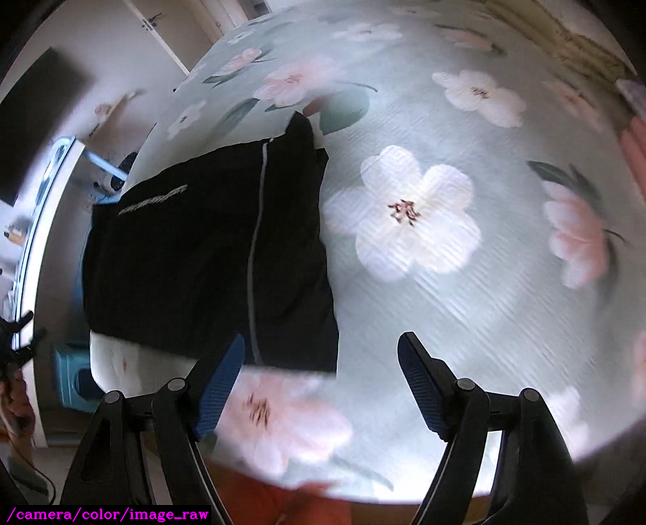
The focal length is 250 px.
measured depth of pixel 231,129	41.5cm
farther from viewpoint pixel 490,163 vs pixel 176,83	pixel 176,83
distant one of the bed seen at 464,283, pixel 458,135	pixel 458,135
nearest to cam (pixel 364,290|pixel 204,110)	pixel 364,290
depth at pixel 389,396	22.2cm
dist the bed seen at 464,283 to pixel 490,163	19.4cm
